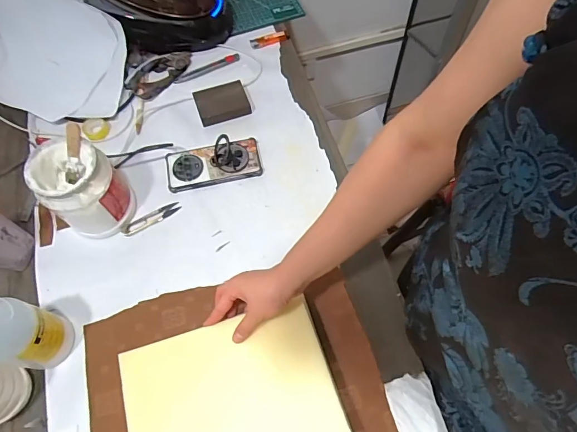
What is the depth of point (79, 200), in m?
0.590
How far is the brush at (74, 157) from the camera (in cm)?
61.8
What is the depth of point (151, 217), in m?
0.701
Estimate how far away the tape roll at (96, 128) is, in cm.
80.9
